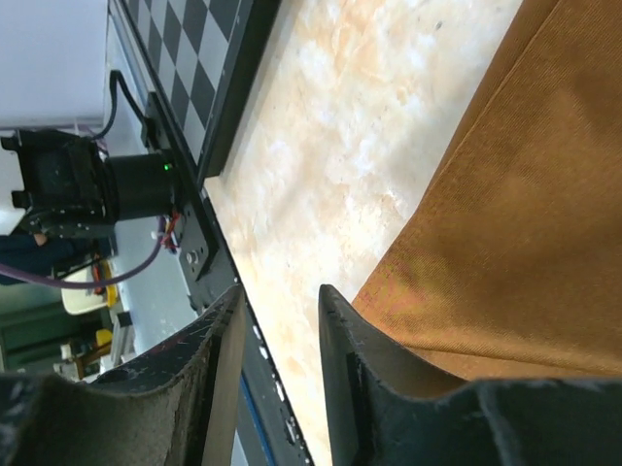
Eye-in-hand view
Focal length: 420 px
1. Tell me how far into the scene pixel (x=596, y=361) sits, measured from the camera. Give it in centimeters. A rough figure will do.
Maybe 12 centimeters.
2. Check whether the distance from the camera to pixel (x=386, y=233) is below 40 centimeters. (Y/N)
Y
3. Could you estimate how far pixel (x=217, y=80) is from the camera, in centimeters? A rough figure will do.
It's about 27 centimeters away.
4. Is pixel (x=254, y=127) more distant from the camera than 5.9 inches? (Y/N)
Y
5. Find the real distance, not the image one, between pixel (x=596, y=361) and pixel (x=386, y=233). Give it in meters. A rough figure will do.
The distance is about 0.09 meters.
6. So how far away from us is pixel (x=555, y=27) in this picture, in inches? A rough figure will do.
The depth is 5 inches.
